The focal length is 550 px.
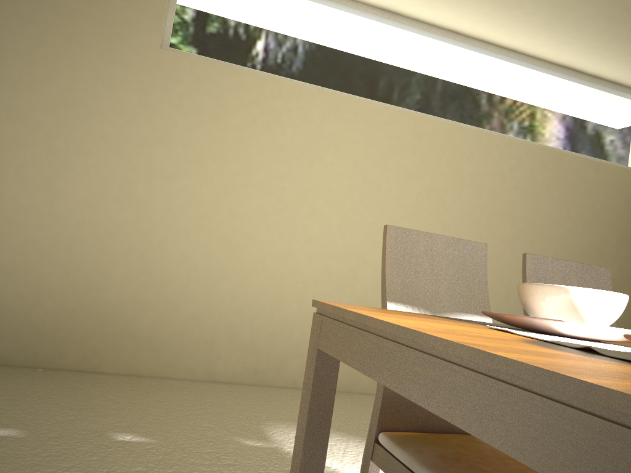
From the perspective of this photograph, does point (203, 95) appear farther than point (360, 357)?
Yes

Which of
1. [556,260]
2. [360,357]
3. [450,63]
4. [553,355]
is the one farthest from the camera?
[450,63]

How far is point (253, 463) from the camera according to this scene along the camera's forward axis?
2.36 m

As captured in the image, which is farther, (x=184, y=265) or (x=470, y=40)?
(x=470, y=40)

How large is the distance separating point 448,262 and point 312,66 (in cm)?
294

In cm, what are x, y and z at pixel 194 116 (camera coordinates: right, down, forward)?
(-84, -83, 377)

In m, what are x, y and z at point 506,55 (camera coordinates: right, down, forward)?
(1.65, -1.56, 4.70)

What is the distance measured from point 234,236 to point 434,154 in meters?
1.73

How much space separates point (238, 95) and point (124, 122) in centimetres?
80

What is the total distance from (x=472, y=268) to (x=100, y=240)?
8.85 feet

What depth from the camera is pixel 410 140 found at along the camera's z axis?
429cm

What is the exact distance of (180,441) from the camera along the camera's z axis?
8.21 feet

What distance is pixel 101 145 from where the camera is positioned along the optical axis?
141 inches

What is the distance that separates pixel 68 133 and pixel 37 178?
341mm

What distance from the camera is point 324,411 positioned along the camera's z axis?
3.97 ft

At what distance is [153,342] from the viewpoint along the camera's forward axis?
12.0 feet

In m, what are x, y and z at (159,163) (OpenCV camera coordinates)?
(-1.05, -0.49, 3.70)

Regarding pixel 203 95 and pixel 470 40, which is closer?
pixel 203 95

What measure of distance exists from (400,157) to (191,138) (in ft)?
5.22

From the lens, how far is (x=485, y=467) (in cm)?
120

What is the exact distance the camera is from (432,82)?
177 inches

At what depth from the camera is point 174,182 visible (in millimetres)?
3723

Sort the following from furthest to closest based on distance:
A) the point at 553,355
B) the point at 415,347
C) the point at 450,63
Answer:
1. the point at 450,63
2. the point at 415,347
3. the point at 553,355
